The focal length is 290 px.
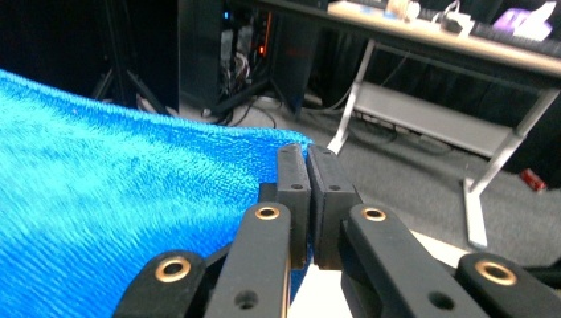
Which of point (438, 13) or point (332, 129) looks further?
point (332, 129)

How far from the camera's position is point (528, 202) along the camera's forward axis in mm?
1502

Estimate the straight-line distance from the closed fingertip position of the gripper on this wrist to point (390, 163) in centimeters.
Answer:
160.4

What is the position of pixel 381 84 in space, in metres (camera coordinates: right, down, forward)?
(0.597, -0.437, 1.683)

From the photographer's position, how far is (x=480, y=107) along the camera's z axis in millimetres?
1596

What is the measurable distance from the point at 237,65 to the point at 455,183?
139.6cm

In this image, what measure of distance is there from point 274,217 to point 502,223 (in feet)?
5.516

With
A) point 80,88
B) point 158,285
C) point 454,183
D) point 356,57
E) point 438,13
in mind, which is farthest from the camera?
point 356,57

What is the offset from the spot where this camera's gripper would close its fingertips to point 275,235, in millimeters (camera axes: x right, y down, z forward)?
(-10, 10, -49)

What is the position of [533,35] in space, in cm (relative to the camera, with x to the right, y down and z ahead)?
(85.4, -41.6, 96.3)

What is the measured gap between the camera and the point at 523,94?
1484 millimetres

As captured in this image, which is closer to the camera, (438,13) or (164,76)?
(438,13)

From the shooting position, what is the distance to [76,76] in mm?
1266

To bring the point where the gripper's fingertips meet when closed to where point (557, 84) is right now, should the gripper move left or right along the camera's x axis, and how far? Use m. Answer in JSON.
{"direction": "right", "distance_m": 0.668}

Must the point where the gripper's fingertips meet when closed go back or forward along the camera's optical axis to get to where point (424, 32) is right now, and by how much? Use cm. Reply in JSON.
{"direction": "forward", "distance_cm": 77.1}

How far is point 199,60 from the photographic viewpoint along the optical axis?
1452mm

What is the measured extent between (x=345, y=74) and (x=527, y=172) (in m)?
1.193

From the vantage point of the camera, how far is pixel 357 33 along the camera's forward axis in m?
0.838

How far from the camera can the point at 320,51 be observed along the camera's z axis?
182.5 centimetres

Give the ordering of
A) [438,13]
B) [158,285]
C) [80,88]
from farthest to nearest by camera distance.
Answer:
[80,88], [438,13], [158,285]

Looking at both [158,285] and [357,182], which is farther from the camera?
[357,182]

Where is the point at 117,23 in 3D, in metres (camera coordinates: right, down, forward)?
(-0.695, -0.578, 1.218)

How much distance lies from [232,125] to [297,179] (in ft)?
5.290

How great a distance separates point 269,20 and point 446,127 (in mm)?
1184

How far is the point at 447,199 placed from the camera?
4.679 ft

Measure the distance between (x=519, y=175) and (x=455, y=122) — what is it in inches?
28.42

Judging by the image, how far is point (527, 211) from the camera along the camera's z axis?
56.80 inches
